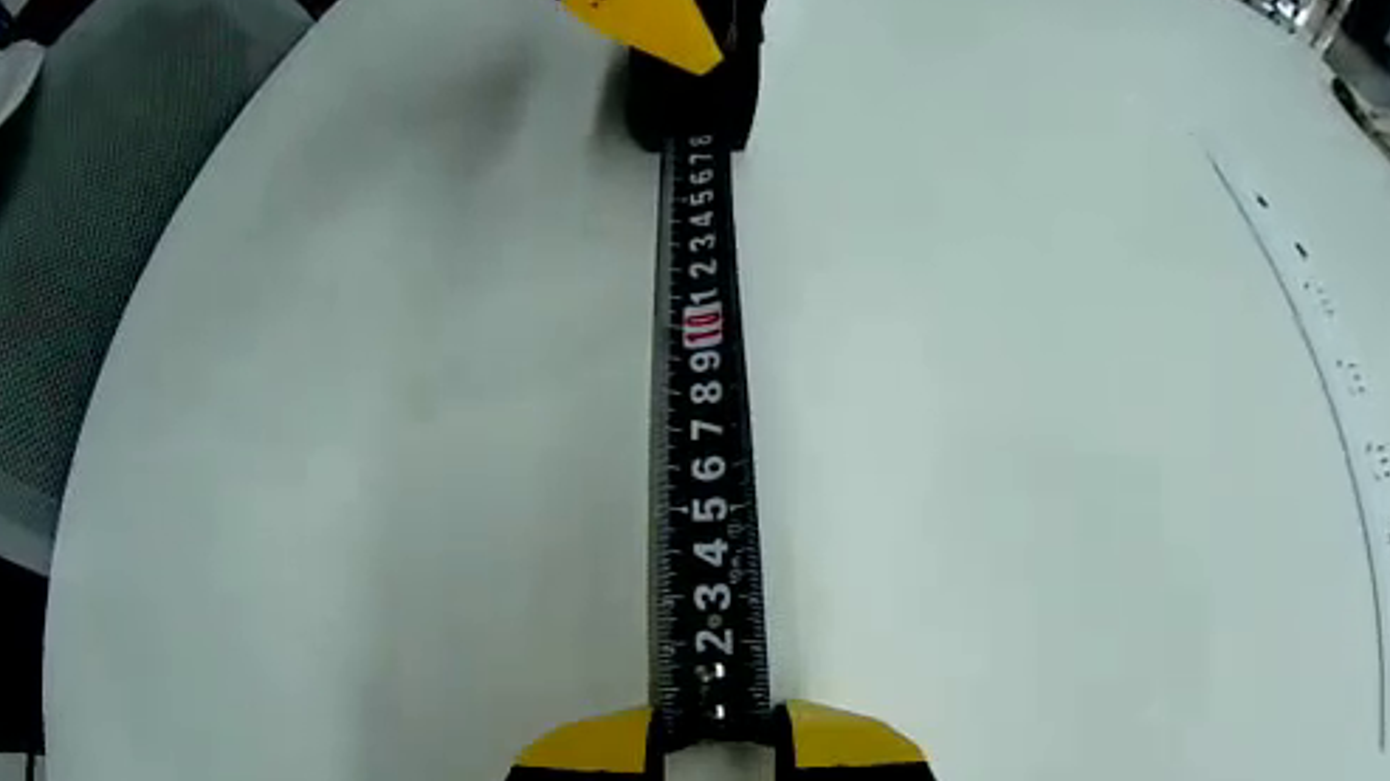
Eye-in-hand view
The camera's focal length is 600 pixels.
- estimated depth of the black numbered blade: 4.6 in
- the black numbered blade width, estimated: 0.9 in
